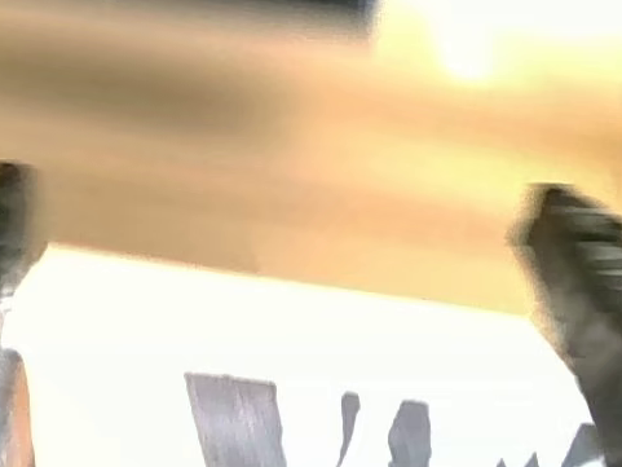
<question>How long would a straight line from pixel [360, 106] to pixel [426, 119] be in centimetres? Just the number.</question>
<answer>2.8</answer>
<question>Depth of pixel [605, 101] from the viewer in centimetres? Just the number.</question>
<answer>35.0</answer>
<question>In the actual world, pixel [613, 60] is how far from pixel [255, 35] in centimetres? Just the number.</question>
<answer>14.2</answer>
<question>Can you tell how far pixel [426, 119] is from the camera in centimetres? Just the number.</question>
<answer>33.8</answer>
